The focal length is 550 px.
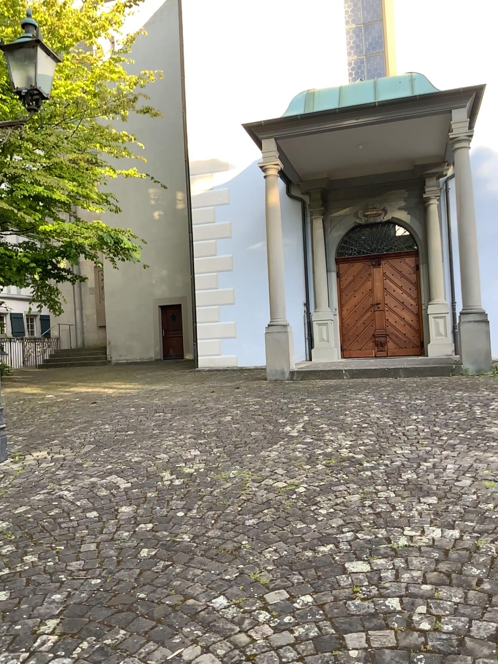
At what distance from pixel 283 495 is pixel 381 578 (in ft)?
3.84

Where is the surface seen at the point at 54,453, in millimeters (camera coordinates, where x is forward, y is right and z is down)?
(4988, -1748, 1167)

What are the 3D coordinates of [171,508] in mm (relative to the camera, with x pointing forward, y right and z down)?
(3393, -472, 1128)

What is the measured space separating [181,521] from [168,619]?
0.99 m

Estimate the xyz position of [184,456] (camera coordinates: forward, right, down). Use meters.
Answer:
(4.55, -0.53, 1.09)

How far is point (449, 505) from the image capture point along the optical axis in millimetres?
3055

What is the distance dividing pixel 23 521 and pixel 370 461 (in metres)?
2.33

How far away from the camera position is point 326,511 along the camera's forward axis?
3.14 m

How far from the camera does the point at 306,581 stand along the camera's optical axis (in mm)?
2385

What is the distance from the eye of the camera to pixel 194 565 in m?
2.62

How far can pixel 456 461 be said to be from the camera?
3.76 m

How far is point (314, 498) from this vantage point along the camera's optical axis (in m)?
3.37

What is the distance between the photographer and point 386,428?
15.7ft

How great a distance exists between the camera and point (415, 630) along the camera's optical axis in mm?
1992

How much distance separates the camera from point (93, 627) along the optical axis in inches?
85.3
